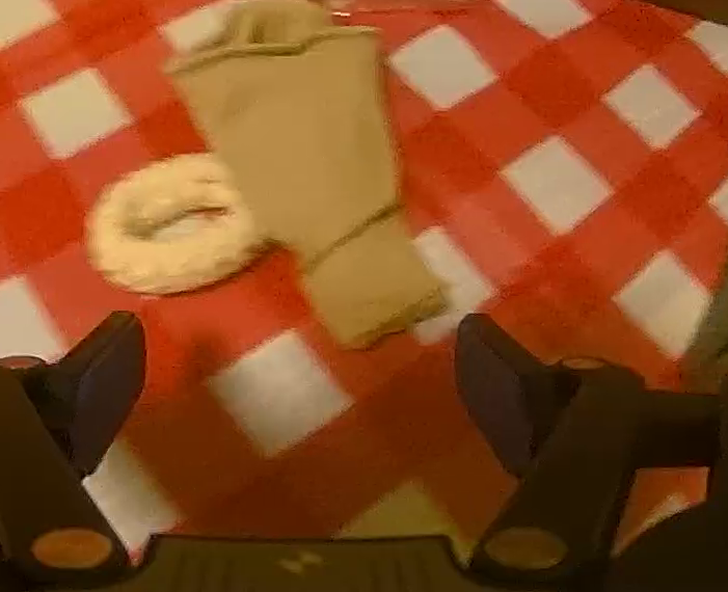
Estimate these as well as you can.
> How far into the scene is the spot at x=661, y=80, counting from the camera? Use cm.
26.0 cm
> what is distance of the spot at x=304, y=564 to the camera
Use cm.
6.5 cm
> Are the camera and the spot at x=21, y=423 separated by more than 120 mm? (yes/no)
No
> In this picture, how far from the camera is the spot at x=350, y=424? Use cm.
20.3 cm
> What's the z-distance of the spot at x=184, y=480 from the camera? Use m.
0.190 m
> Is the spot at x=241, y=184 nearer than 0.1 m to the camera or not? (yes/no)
No
